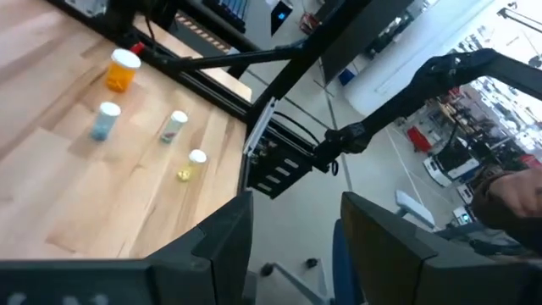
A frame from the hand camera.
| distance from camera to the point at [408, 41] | 3.7 m |
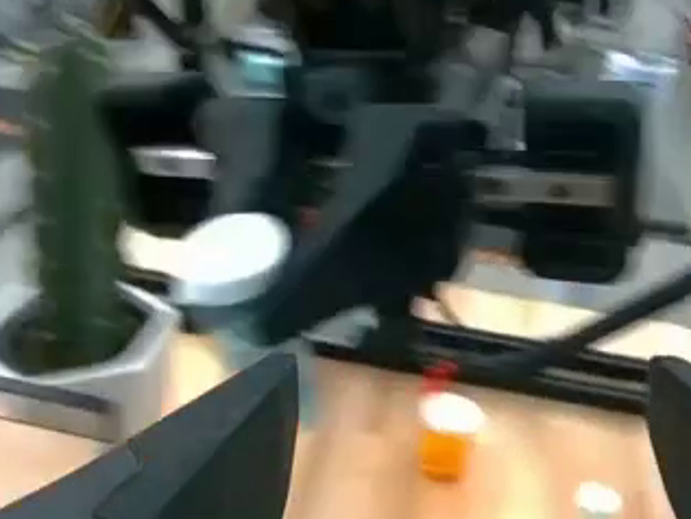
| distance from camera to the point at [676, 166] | 3.4 m |
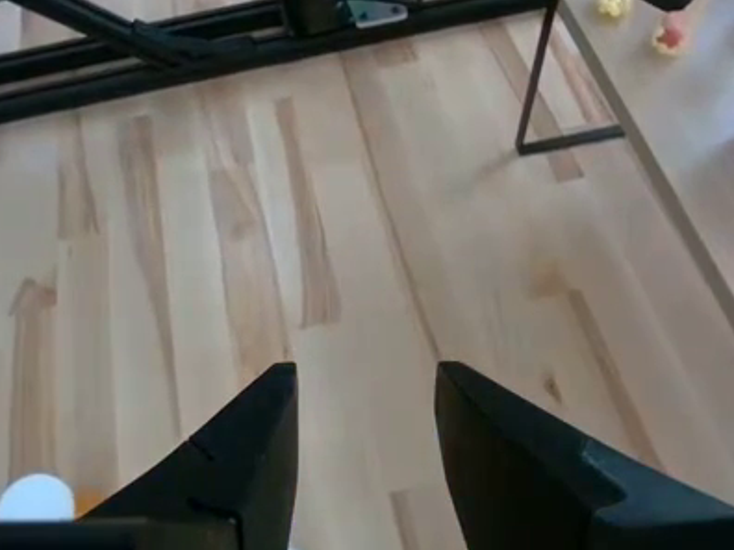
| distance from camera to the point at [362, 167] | 0.5 m |
